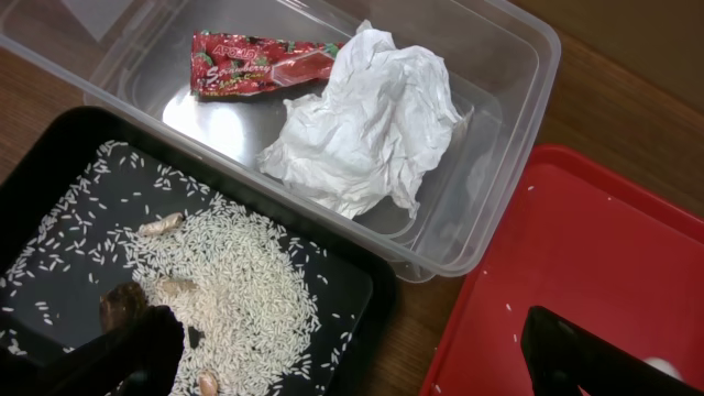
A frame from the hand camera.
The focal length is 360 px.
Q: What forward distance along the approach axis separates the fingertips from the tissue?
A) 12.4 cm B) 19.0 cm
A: B
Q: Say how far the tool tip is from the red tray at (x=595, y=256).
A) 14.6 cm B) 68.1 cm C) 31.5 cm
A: C
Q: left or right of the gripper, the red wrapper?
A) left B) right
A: A
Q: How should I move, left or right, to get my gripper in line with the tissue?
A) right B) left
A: A
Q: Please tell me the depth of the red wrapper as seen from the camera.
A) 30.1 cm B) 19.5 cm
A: A
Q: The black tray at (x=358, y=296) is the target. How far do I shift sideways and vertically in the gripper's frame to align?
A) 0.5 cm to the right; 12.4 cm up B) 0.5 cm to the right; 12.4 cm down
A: B
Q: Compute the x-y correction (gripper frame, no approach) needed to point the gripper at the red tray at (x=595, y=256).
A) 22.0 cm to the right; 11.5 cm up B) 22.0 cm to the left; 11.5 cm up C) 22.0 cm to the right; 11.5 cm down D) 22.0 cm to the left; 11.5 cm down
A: C
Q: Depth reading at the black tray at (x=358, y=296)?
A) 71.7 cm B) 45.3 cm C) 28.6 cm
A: C
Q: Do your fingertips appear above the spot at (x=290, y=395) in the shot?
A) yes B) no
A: A
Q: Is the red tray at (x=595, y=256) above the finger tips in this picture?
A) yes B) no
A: A
